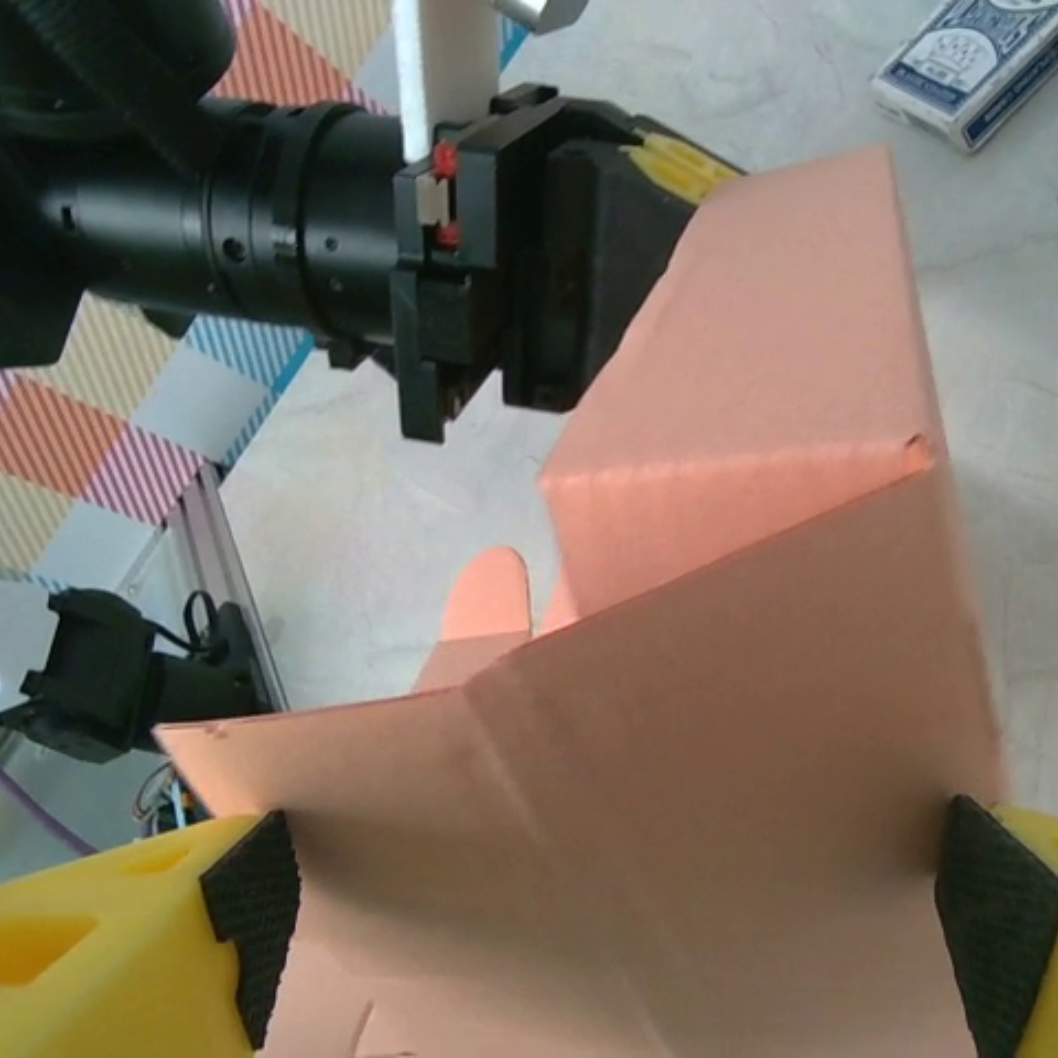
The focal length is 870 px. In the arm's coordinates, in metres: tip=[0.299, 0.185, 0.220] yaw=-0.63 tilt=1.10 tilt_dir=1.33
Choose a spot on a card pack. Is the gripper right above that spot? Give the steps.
Card pack: pixel (977, 62)
Going straight down, the gripper lands at: (616, 858)
Error right in the picture ≈ 0.053 m
Error up in the picture ≈ 0.327 m
Picture right, in the arm's axes = (cos(yaw), sin(yaw)) = (cos(-0.63), sin(-0.63)) = (0.808, -0.589)
Picture up, in the arm's axes = (-sin(yaw), cos(yaw)) = (0.589, 0.808)
Move = error right · picture right + error up · picture up = 0.053 · (0.808, -0.589) + 0.327 · (0.589, 0.808) = (0.235, 0.233) m
New position = tip + move = (0.299, 0.185) + (0.235, 0.233) = (0.534, 0.418) m
Distance to move = √(0.235² + 0.233²) = 0.331 m
Lined up (within 0.02 m)? 0.331 ≥ 0.02, so no
